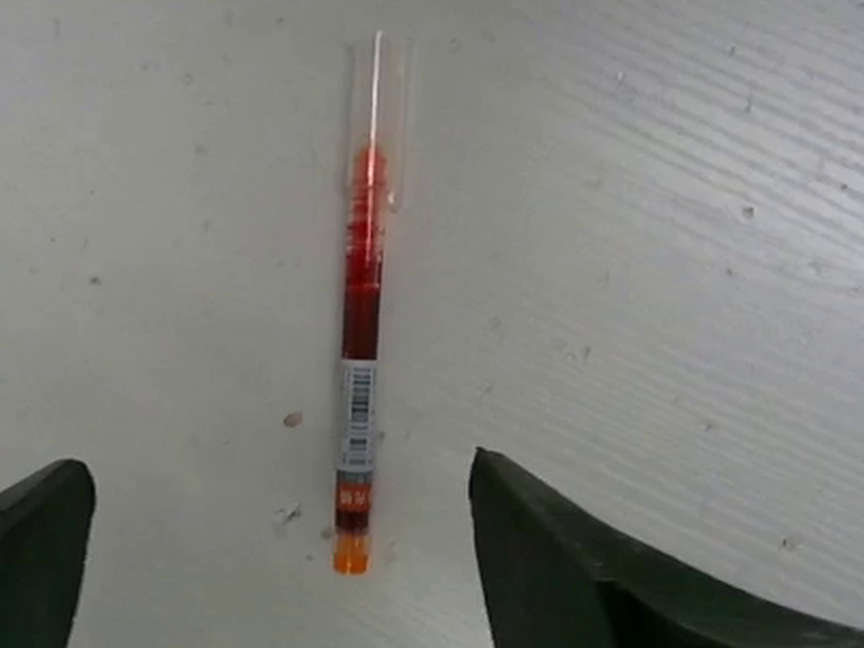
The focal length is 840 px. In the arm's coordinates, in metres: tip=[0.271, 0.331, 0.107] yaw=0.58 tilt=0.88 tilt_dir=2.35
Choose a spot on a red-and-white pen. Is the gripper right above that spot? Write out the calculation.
Red-and-white pen: at (363, 350)
Going straight down, the gripper lands at: (354, 433)
Offset right in the picture ≈ 0.002 m
Offset up in the picture ≈ 0.021 m
Picture right, in the arm's axes = (cos(yaw), sin(yaw)) = (cos(0.58), sin(0.58)) = (0.836, 0.548)
Picture up, in the arm's axes = (-sin(yaw), cos(yaw)) = (-0.548, 0.836)
Move = offset right × picture right + offset up × picture up = 0.002 × (0.836, 0.548) + 0.021 × (-0.548, 0.836) = (-0.010, 0.019) m
Goal = tip + move = (0.271, 0.331) + (-0.010, 0.019) = (0.261, 0.350) m
Length of the move = √((-0.010)² + 0.019²) = 0.021 m
Lined up (within 0.02 m)? 0.021 ≥ 0.02, so no
